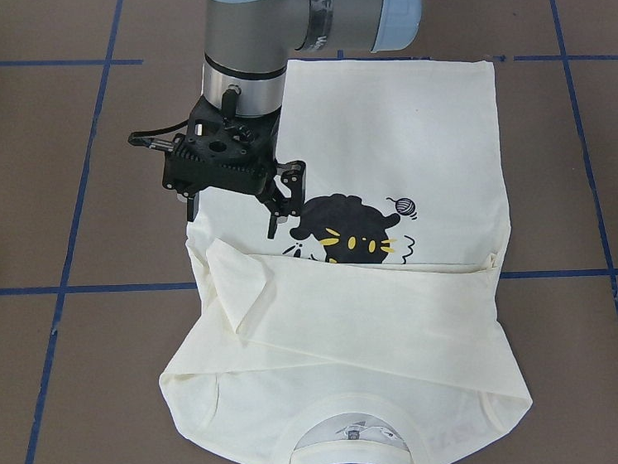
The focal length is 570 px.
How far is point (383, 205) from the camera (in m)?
0.879
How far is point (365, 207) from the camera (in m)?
0.876
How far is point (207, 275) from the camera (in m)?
0.813
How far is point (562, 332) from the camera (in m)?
0.815
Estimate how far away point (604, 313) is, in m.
0.829
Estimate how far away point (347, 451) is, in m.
0.732
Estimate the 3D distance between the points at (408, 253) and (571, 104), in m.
0.395
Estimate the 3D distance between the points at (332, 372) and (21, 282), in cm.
46.1
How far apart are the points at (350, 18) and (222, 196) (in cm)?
45.7
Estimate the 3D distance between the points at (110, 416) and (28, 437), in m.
0.100
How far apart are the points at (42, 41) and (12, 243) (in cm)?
37.0
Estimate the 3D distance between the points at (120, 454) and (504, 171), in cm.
67.2
